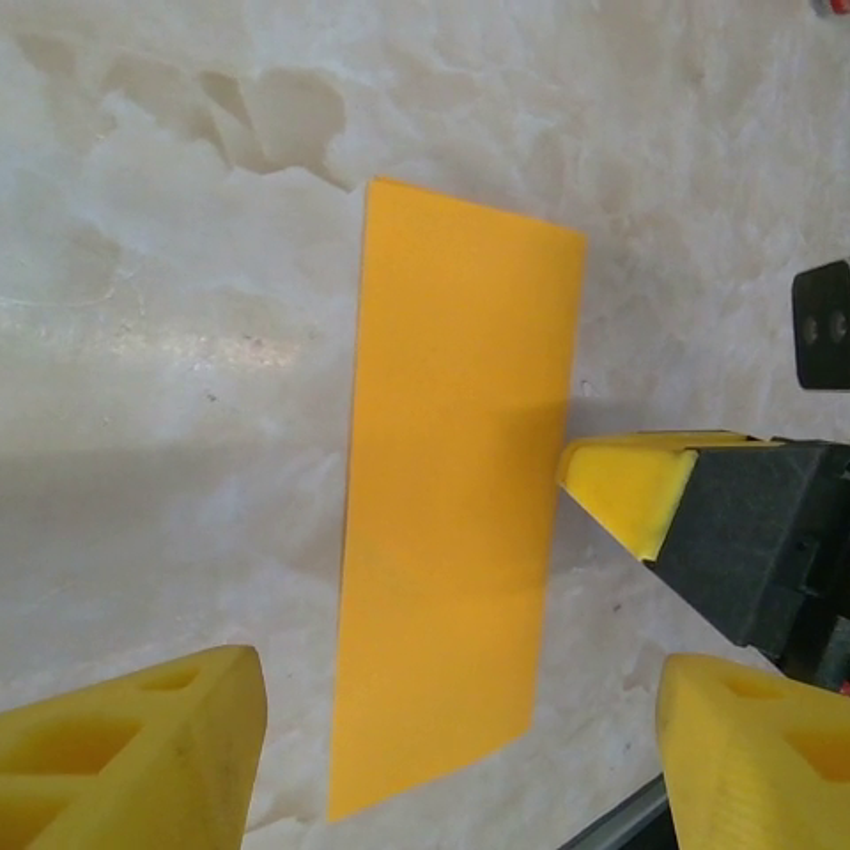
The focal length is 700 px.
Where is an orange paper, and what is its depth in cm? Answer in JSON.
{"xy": [470, 287], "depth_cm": 22.8}
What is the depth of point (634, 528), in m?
0.20
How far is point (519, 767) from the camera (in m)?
0.29
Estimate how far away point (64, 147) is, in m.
0.14
